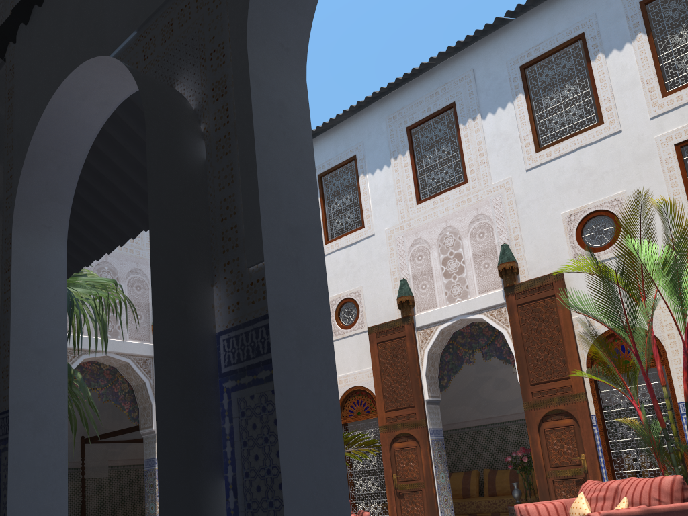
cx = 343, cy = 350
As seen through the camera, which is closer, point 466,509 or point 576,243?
point 576,243

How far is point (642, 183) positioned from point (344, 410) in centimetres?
386

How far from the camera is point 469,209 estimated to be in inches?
242

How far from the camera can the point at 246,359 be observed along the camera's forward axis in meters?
1.15

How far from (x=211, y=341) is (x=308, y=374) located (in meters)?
0.34

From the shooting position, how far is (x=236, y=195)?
1221mm

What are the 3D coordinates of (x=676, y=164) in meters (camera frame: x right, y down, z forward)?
(2.78, -1.56, 4.92)

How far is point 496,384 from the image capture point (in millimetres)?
8230

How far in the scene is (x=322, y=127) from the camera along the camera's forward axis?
7612 mm

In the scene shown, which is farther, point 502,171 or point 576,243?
point 502,171

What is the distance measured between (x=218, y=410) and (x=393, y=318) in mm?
5539

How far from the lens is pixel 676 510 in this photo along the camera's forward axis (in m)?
3.28

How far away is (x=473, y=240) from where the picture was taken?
239 inches

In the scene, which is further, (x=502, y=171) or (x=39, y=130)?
(x=502, y=171)

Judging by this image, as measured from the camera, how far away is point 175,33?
4.71 ft

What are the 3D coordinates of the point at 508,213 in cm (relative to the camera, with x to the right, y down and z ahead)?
(163, -136, 586)

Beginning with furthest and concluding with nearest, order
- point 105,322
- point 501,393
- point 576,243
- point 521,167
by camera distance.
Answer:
1. point 501,393
2. point 521,167
3. point 576,243
4. point 105,322

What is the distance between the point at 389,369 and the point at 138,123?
452cm

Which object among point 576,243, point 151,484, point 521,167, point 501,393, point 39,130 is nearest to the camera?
point 39,130

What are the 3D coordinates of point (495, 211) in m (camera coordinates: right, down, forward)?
(1.53, -1.40, 5.95)

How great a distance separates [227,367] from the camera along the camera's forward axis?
1.18 metres

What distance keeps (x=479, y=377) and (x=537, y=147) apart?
141 inches

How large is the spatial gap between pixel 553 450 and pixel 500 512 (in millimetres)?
2311
